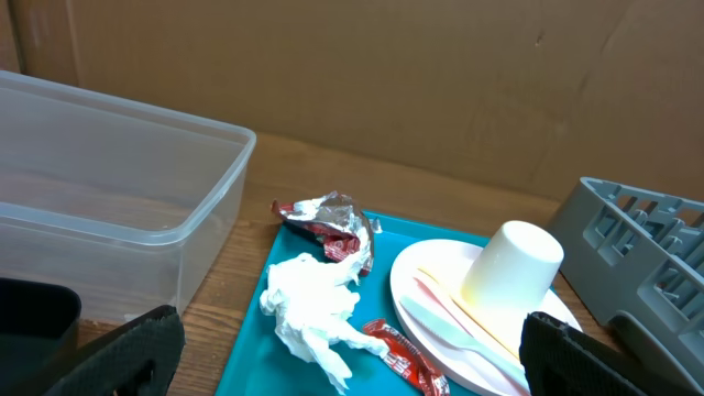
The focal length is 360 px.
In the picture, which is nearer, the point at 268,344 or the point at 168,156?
the point at 268,344

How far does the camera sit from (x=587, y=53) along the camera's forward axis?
533 mm

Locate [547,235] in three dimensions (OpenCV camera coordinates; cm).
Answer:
(18.1, 3.4, 33.1)

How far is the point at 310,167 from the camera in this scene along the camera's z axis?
21.54 inches

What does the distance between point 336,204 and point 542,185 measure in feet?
1.435

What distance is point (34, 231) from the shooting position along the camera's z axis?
0.661ft

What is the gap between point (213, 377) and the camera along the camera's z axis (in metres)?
0.242

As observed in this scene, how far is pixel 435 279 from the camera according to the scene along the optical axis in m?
0.361

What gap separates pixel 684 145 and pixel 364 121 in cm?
54.4

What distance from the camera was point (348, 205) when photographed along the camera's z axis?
0.399 metres

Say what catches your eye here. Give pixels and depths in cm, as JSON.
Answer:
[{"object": "napkin", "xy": [314, 314], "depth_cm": 25.5}]

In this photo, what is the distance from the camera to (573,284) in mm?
430

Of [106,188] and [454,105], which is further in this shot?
[454,105]

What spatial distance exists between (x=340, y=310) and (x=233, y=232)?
0.530 ft

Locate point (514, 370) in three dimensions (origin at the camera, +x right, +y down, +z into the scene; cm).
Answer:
(12.6, 13.3, 27.6)

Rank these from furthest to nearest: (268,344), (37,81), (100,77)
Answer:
(100,77), (37,81), (268,344)

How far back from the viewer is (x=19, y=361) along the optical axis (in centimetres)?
22.1

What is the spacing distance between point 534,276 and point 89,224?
1.080 ft
